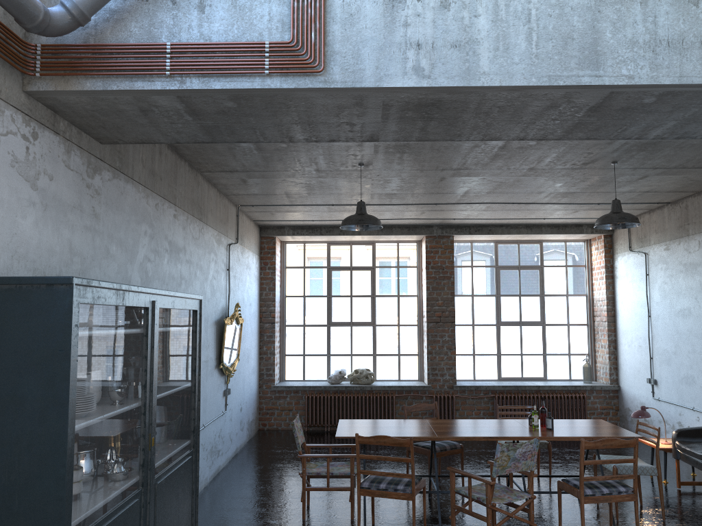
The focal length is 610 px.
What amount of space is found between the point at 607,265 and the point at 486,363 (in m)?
3.03

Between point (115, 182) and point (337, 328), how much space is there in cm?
801

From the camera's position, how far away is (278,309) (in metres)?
12.2

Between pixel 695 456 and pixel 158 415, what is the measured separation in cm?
605

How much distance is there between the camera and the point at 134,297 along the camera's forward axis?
3.71m

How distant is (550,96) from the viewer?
368 cm

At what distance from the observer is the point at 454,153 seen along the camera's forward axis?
6.65 meters

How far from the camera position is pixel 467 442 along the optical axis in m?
10.3

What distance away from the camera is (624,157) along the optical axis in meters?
6.85

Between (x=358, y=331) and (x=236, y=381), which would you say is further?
(x=358, y=331)

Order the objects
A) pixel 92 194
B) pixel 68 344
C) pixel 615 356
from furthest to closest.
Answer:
pixel 615 356 > pixel 92 194 > pixel 68 344

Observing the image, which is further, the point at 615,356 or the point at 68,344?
the point at 615,356

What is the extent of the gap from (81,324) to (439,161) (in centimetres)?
485

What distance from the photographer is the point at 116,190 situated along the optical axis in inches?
194

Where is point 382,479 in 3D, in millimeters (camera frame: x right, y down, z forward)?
(312, 2114, 5943)

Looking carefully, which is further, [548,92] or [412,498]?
[412,498]

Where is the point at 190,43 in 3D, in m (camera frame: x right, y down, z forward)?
(-0.93, -1.27, 3.53)

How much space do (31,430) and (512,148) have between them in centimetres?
525

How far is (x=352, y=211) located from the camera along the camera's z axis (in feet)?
33.7

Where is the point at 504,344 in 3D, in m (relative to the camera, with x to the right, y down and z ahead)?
(3.14, 1.66, 12.39)

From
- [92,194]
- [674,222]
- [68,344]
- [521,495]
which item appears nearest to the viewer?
[68,344]

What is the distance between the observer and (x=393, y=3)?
3.56m

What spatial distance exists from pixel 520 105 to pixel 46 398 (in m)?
3.14
